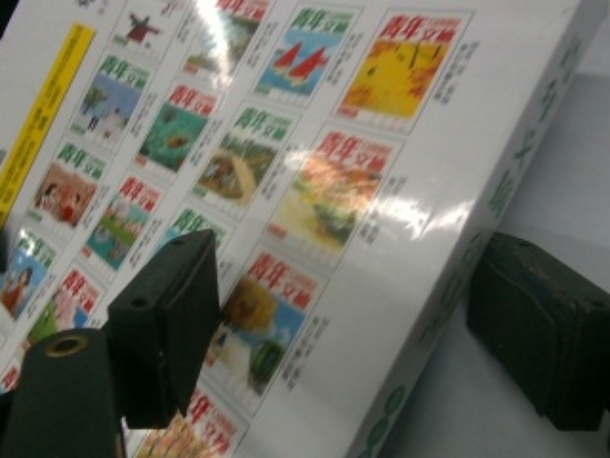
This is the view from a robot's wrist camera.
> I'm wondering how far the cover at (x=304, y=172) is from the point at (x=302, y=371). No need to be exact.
It comes to 4 cm.
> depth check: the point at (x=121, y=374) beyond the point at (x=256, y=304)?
no
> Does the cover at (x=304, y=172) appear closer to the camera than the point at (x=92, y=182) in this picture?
yes
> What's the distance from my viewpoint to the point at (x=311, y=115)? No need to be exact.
Estimated at 10 cm.
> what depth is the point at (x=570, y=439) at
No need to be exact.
That's 7 cm.
